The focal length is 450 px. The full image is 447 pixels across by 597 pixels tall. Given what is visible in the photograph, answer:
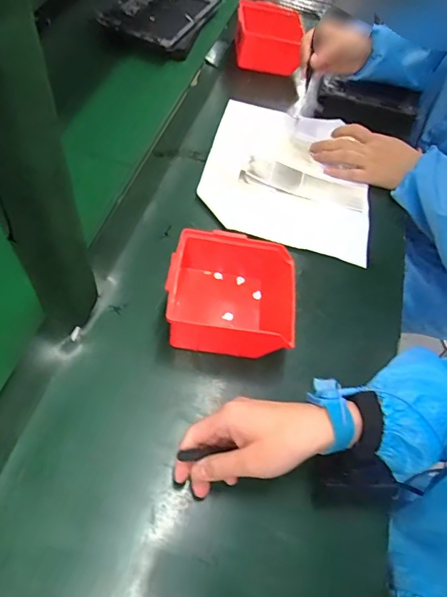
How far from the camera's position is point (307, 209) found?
0.649 metres

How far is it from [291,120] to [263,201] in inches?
8.30

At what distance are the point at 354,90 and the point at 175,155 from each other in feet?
1.228

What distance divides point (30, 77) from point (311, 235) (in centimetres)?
45.5

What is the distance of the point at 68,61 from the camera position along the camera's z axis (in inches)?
34.02

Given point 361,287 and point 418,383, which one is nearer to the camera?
point 418,383

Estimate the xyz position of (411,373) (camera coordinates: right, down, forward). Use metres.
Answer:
(0.178, 0.071, 0.424)

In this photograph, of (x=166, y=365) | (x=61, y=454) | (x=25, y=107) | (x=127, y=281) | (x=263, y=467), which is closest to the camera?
(x=25, y=107)

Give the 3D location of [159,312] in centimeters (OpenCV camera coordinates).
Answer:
(-7.4, 1.6, 51.9)

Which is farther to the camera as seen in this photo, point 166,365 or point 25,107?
point 166,365

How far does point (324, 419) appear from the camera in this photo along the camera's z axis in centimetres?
37.8

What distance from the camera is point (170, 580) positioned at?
376 millimetres

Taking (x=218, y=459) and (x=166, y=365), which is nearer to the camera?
(x=218, y=459)

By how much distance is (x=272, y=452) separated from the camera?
0.369m

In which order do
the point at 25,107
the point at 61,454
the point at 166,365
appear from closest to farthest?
the point at 25,107
the point at 61,454
the point at 166,365

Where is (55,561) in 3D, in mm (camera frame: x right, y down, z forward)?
(-136, 214, 369)

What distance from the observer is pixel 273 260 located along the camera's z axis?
1.806ft

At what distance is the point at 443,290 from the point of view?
0.812 m

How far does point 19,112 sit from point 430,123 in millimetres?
731

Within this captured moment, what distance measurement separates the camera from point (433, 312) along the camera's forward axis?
0.872 meters

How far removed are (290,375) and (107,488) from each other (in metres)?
0.222

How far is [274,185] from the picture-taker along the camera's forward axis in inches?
25.65

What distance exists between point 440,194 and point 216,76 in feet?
1.457
